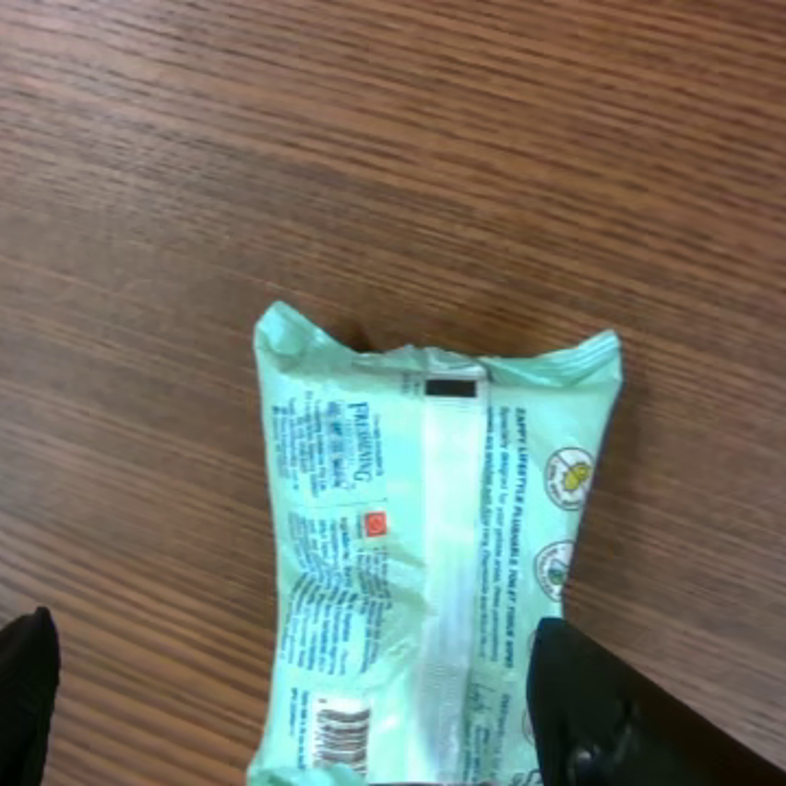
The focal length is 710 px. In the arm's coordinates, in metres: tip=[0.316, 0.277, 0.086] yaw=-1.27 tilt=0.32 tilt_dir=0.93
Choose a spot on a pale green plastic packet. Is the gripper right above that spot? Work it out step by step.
Pale green plastic packet: pixel (433, 444)
Going straight down, the gripper lands at: (346, 505)
Offset right in the image: about 0.018 m
Offset up in the image: about 0.015 m
Image right, in the arm's axes = (cos(yaw), sin(yaw)) = (cos(-1.27), sin(-1.27)) = (0.296, -0.955)
Image up, in the arm's axes = (-sin(yaw), cos(yaw)) = (0.955, 0.296)
Move = offset right * image right + offset up * image up = 0.018 * (0.296, -0.955) + 0.015 * (0.955, 0.296) = (0.020, -0.013) m
New position = tip + move = (0.316, 0.277) + (0.020, -0.013) = (0.336, 0.264) m
Length of the move = sqrt(0.020^2 + (-0.013)^2) = 0.024 m
Lined up (within 0.02 m)? 0.024 >= 0.02, so no
